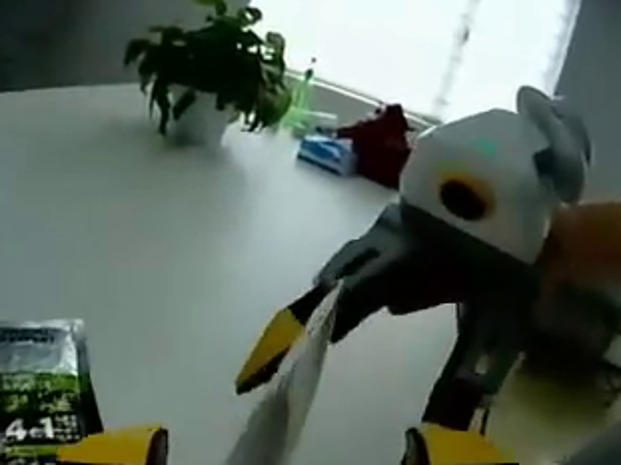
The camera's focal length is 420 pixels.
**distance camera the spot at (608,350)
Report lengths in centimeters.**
about 218.3 cm

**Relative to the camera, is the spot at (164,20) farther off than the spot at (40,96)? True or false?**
true

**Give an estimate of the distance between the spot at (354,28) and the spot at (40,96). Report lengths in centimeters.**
about 175.4 cm

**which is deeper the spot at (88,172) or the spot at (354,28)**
the spot at (354,28)

